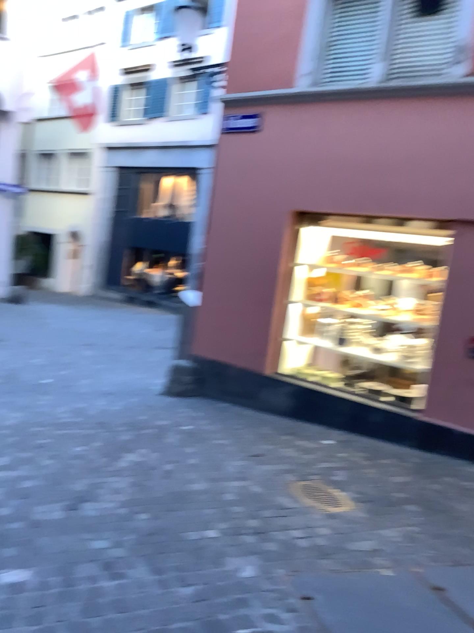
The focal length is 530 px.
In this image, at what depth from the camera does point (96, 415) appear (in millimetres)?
4949

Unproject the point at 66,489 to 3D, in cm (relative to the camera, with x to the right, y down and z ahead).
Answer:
(-103, 109, 321)

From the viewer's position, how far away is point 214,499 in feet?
10.8

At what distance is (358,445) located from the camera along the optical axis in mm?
4906

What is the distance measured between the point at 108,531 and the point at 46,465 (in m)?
1.09

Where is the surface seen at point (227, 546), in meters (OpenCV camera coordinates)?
(-0.05, 1.20, 2.69)

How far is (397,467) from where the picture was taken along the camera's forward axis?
14.3 ft

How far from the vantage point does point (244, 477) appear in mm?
3742

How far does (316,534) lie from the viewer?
2947 millimetres

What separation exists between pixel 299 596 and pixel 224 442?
225 centimetres

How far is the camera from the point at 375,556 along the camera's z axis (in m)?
2.77

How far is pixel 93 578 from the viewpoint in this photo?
2283mm

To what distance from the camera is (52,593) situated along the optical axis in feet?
7.08

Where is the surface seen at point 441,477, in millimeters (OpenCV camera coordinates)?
(1633, 1328, 4207)
